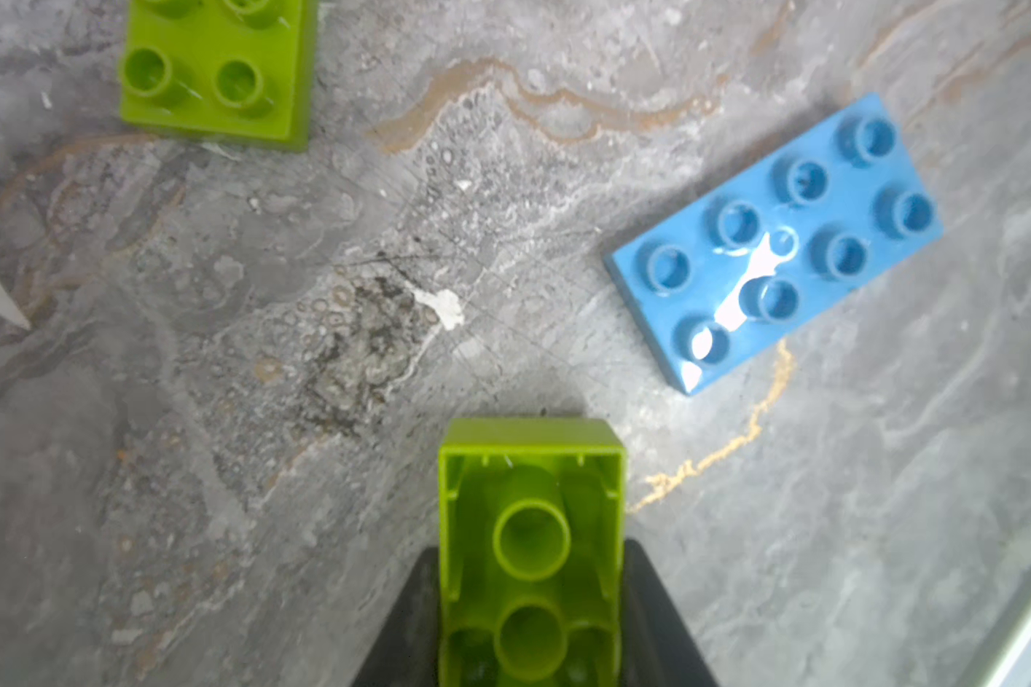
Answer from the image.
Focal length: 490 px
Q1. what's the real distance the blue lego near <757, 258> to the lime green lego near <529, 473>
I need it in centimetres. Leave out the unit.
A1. 6.0

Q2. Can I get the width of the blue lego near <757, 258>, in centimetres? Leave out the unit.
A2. 3.2

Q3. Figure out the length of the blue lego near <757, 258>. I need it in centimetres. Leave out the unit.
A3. 6.5

